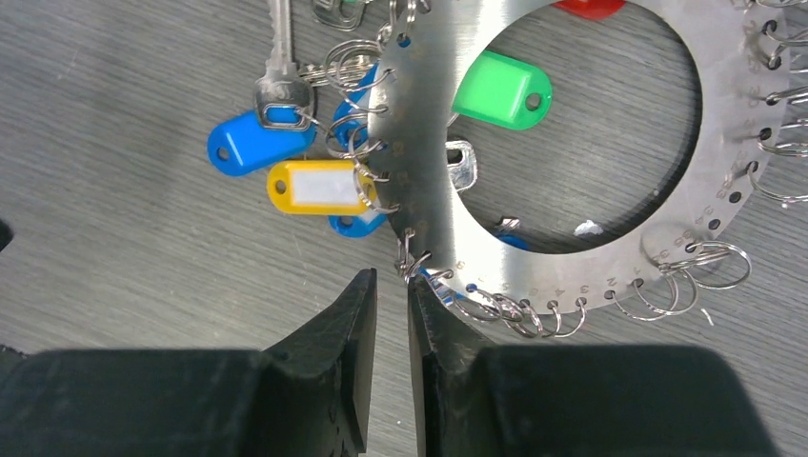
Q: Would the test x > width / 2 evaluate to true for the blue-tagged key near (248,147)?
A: no
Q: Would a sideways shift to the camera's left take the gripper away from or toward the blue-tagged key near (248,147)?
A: toward
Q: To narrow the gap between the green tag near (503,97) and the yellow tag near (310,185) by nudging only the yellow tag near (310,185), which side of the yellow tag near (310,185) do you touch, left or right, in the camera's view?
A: left
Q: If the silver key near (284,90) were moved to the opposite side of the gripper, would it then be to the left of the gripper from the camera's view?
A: no
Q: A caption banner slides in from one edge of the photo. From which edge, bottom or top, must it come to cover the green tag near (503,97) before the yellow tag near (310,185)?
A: top
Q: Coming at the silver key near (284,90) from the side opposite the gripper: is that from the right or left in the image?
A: left
